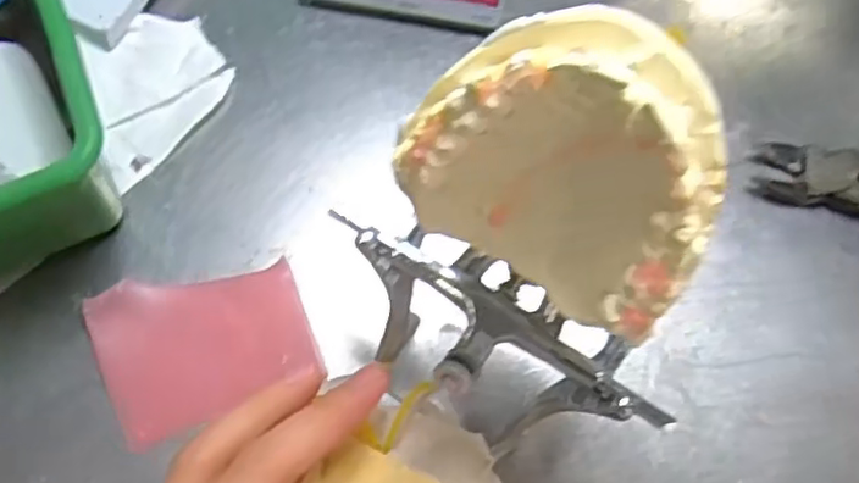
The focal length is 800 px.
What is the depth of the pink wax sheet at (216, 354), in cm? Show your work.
Edges: (102, 377), (300, 300)
Physical size ≈ 7.6 cm
Size in the image = √((300 − 102)² + (377 − 300)²) = 212 px
Distance from the camera = focal length × physical size / size in the image = 800 × 7.6 / 212 = 28.7 cm
